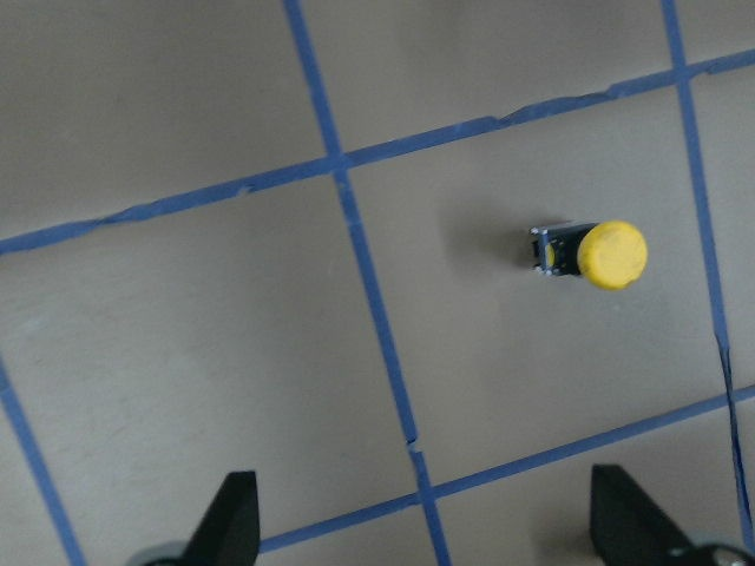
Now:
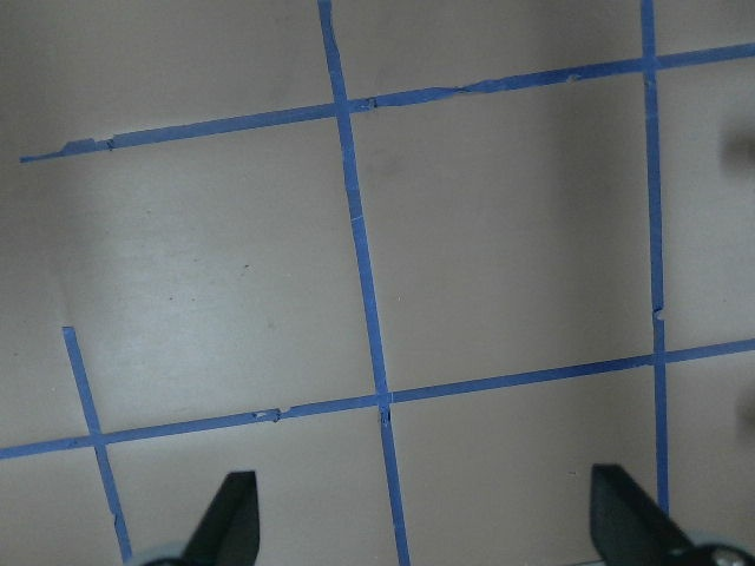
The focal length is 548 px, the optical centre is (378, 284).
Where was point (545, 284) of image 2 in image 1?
[267, 435]
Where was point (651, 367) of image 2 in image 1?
[419, 506]
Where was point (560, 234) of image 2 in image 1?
[272, 373]
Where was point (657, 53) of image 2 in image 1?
[345, 149]
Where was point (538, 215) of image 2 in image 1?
[239, 356]
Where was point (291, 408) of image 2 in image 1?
out of view
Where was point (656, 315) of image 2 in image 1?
[412, 447]
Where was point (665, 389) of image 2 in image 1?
[441, 528]
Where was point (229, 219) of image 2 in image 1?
out of view
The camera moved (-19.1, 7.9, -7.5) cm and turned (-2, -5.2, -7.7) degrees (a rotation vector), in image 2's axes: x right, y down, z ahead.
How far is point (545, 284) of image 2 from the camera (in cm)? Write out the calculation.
Match in image 1: (267, 435)
Lens distortion: small
Without the rotation = (267, 435) rotated by (2, 5.2, 7.7) degrees = (301, 400)
Shift in x = 301 - 545 = -244 px
Pixels from centre = 301 - 378 = -77 px
Depth = (focal length * move right - pixels from centre * move ahead) / shift = (548 * (-19.1) - (-77) * (-7.5)) / (-244) = (-10466.8 - 577.5) / (-244) = -11044.3 / (-244) = 45.3 cm
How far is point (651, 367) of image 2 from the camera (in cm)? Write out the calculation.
Match in image 1: (419, 506)
Lens distortion: small
Without the rotation = (419, 506) rotated by (2, 5.2, 7.7) degrees = (440, 493)
Shift in x = 440 - 651 = -211 px
Pixels from centre = 440 - 378 = 62 px
Depth = (focal length * move right - pixels from centre * move ahead) / shift = (548 * (-19.1) - 62 * (-7.5)) / (-211) = (-10466.8 - (-465)) / (-211) = -10001.8 / (-211) = 47.4 cm
